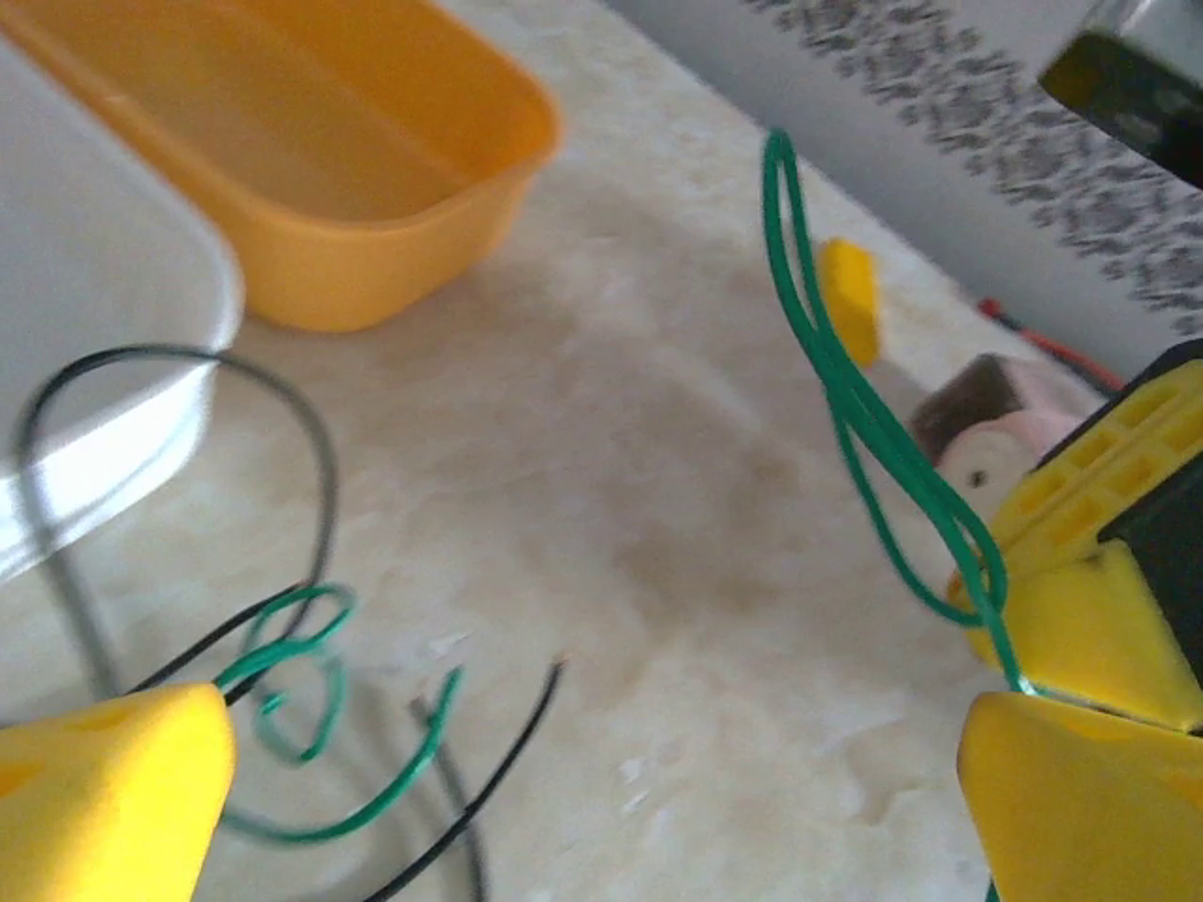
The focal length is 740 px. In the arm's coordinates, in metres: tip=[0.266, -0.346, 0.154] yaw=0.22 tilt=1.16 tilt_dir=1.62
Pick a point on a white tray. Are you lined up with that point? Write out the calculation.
White tray: at (109, 262)
Going straight down, the gripper lands at: (402, 889)
Error right in the picture ≈ -0.129 m
Error up in the picture ≈ 0.166 m
Picture right, in the arm's axes = (cos(yaw), sin(yaw)) = (cos(0.22), sin(0.22)) = (0.976, 0.218)
Picture up, in the arm's axes = (-sin(yaw), cos(yaw)) = (-0.218, 0.976)
Move = error right × picture right + error up × picture up = -0.129 × (0.976, 0.218) + 0.166 × (-0.218, 0.976) = (-0.162, 0.134) m
New position = tip + move = (0.266, -0.346) + (-0.162, 0.134) = (0.104, -0.212) m
Length of the move = √((-0.162)² + 0.134²) = 0.210 m
Lined up (within 0.02 m)? 0.210 ≥ 0.02, so no
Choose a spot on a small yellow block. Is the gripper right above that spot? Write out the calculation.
Small yellow block: at (846, 264)
Going straight down, the gripper lands at: (402, 889)
Error right in the picture ≈ 0.201 m
Error up in the picture ≈ 0.329 m
Picture right, in the arm's axes = (cos(yaw), sin(yaw)) = (cos(0.22), sin(0.22)) = (0.976, 0.218)
Picture up, in the arm's axes = (-sin(yaw), cos(yaw)) = (-0.218, 0.976)
Move = error right × picture right + error up × picture up = 0.201 × (0.976, 0.218) + 0.329 × (-0.218, 0.976) = (0.124, 0.365) m
New position = tip + move = (0.266, -0.346) + (0.124, 0.365) = (0.390, 0.019) m
Length of the move = √(0.124² + 0.365²) = 0.385 m
Lined up (within 0.02 m)? 0.385 ≥ 0.02, so no
